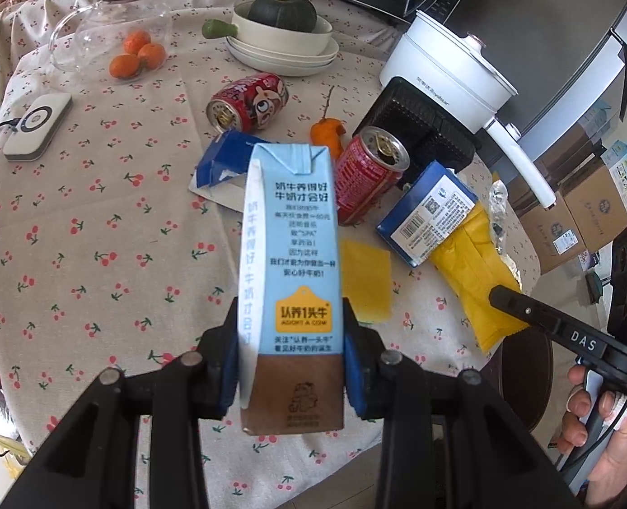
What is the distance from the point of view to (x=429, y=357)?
0.240 m

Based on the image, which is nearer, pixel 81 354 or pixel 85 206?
pixel 81 354

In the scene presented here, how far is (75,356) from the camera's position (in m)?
0.128

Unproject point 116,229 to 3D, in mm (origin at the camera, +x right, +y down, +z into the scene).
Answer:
(-152, -17, 175)

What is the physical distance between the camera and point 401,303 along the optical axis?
0.255 metres

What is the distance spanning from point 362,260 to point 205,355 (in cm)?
16.2

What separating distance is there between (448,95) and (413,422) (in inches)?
17.80

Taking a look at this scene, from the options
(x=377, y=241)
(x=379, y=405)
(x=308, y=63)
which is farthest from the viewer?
(x=308, y=63)

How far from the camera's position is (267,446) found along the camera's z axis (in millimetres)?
159

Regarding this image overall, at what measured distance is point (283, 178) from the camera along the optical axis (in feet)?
0.347

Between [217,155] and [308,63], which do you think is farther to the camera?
[308,63]

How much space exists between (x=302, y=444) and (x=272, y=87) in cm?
32.3

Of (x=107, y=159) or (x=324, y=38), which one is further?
(x=324, y=38)

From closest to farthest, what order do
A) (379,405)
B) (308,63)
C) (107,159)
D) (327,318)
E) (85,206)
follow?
1. (379,405)
2. (327,318)
3. (85,206)
4. (107,159)
5. (308,63)

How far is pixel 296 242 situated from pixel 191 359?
0.173 feet

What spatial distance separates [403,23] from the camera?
0.447 metres

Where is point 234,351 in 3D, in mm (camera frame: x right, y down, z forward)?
(-25, 32, 85)

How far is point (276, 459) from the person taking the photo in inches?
6.13

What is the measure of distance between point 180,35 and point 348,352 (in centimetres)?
48.1

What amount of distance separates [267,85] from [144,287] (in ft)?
0.736

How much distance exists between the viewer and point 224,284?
0.196 meters

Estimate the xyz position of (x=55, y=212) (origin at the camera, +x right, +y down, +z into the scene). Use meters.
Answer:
(-0.211, -0.031, 0.153)

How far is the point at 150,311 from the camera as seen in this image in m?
0.166
